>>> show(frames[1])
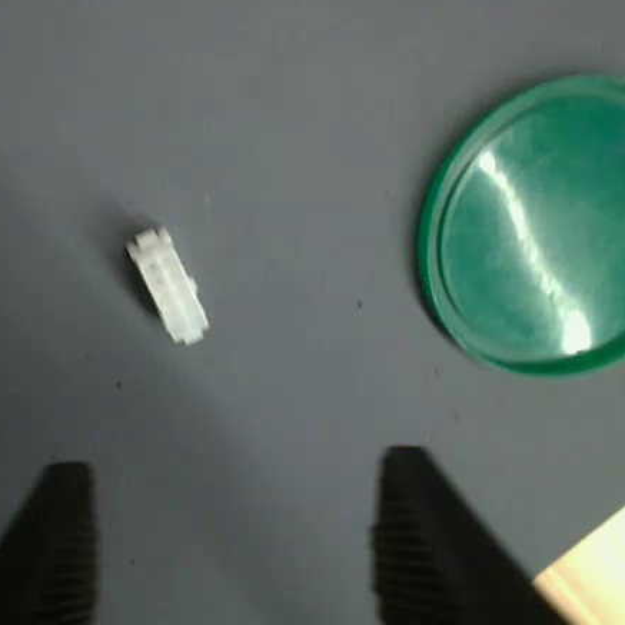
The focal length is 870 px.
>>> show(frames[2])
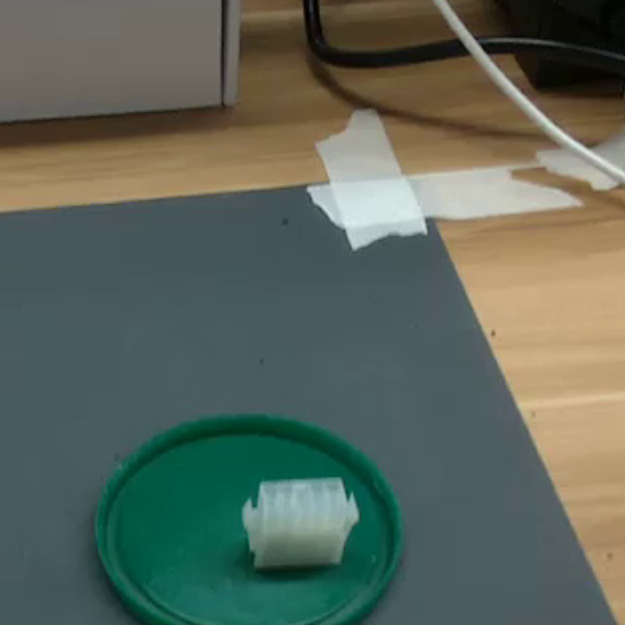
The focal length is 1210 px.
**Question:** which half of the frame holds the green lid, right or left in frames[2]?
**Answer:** left

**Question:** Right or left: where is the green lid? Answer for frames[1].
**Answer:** right

